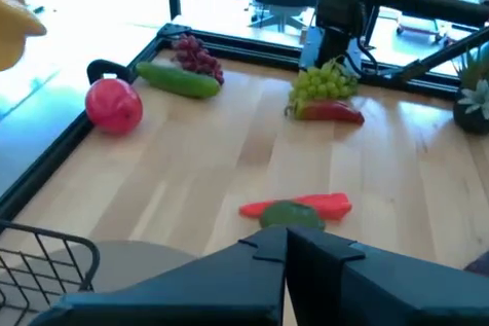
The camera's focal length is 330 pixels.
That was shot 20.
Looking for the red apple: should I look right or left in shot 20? Left.
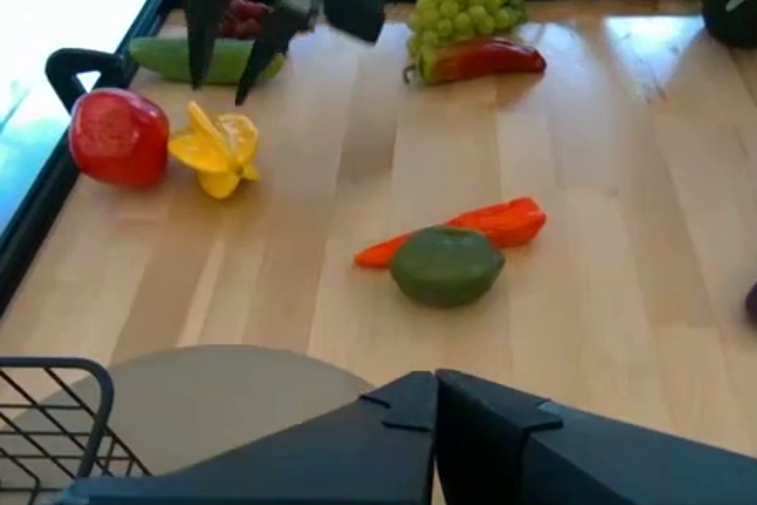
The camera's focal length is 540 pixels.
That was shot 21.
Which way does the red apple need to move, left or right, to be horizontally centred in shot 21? Right.
